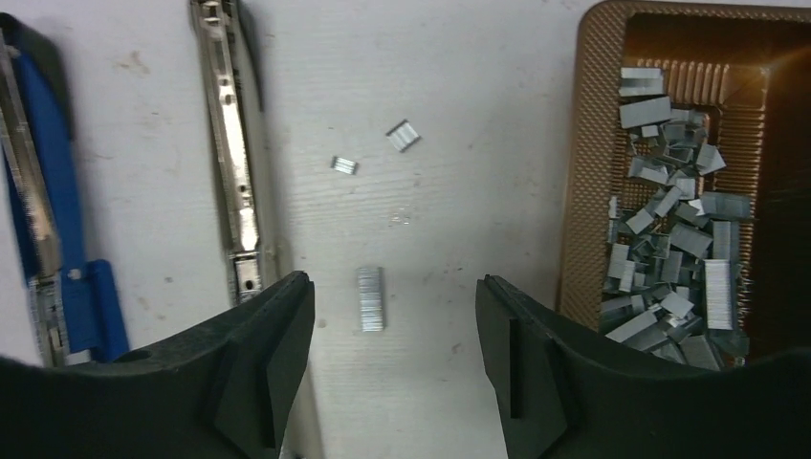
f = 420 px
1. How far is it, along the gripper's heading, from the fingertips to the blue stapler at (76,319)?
2.3 cm.
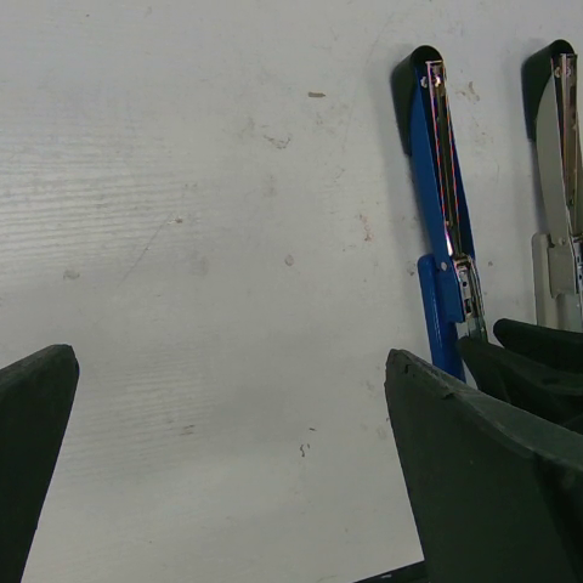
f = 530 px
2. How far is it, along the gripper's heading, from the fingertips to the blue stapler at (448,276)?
16.0 cm.
